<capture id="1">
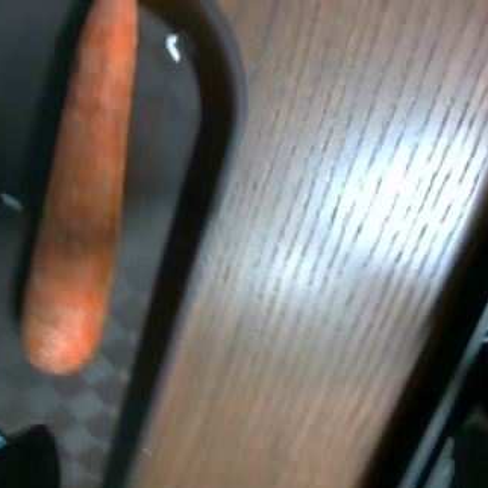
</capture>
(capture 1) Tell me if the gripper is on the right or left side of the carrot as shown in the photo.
right
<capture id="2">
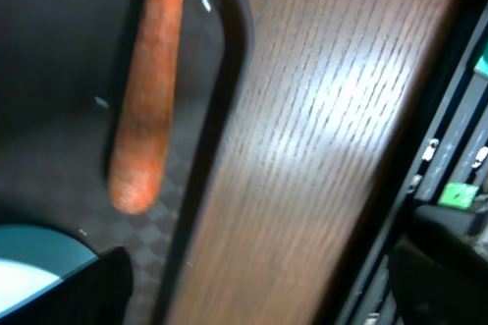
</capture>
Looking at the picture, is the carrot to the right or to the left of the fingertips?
left
